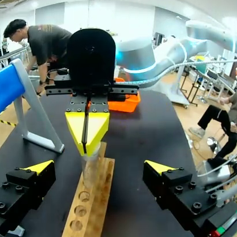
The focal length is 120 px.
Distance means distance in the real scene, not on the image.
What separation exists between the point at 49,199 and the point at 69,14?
229.14 inches

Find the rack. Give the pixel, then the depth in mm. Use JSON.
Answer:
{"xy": [87, 213], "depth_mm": 159}

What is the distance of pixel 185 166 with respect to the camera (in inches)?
14.02

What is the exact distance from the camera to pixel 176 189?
5.2cm

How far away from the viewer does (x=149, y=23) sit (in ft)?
12.316

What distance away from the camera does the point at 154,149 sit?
39.7cm

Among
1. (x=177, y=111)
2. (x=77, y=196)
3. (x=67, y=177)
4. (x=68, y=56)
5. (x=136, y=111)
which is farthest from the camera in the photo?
(x=177, y=111)

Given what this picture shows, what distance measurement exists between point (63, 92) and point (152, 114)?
451 millimetres

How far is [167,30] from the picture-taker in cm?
387.7

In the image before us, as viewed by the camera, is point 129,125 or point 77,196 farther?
point 129,125

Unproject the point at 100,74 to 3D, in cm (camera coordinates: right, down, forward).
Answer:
(-2.3, -6.3, 16.6)

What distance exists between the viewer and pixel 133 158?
1.176 feet

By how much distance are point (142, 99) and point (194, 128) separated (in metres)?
1.572

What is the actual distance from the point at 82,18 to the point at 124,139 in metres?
5.380

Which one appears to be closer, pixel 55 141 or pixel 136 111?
pixel 55 141

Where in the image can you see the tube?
(91, 171)

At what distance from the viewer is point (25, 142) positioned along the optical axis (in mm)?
320

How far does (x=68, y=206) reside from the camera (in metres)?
0.220

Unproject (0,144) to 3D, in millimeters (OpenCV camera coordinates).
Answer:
(-1435, 344, 954)
